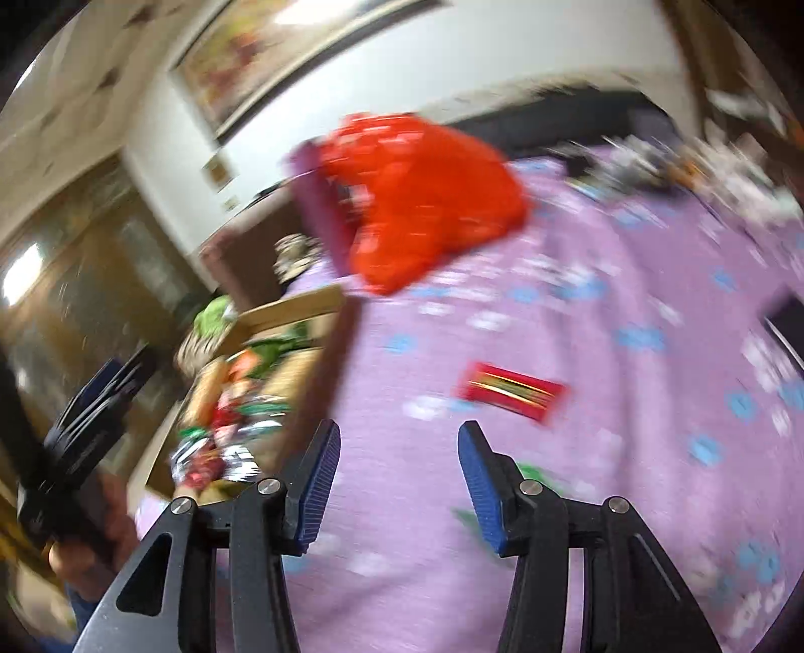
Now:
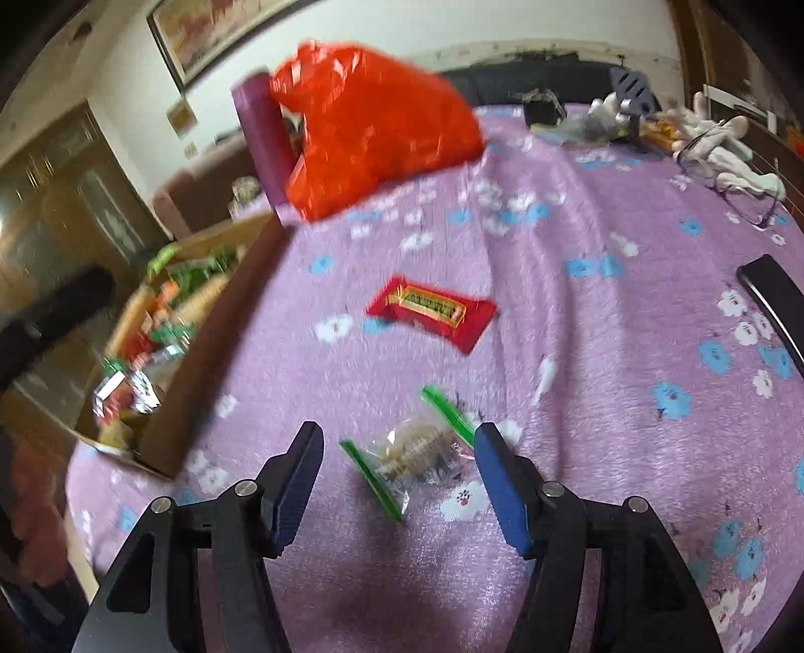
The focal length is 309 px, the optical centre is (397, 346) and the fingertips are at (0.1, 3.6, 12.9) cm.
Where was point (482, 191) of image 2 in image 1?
[540, 267]
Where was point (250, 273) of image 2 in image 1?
[334, 350]
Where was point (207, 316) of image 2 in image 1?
[298, 392]
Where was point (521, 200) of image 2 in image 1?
[575, 274]
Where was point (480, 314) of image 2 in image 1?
[554, 394]
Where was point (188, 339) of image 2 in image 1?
[281, 414]
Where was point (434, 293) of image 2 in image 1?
[512, 375]
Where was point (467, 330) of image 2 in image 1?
[544, 408]
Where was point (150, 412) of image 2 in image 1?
[246, 481]
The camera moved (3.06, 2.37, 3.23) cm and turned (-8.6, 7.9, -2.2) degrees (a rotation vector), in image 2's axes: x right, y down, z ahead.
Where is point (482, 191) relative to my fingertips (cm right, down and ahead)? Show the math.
Same point in image 1: (540, 267)
Lens distortion: too large to triangulate
Depth by eye ≈ 24.0 cm
Right of the camera ≈ 7.5 cm
Down from the camera ≈ -13.6 cm
Offset = (right, down, depth) − fingertips = (7.5, -13.6, 24.0) − (0.1, 3.6, 12.9) = (7.4, -17.2, 11.1) cm
Is that point where the fingertips would close? no
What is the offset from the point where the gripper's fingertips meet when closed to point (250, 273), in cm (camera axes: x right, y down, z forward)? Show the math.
Same point in image 1: (334, 350)
Lens distortion: too large to triangulate
Depth by eye ≈ 26.9 cm
Right of the camera ≈ -14.1 cm
Down from the camera ≈ -7.1 cm
Offset = (right, down, depth) − fingertips = (-14.1, -7.1, 26.9) − (0.1, 3.6, 12.9) = (-14.2, -10.7, 14.0) cm
Is that point where the fingertips would close? no
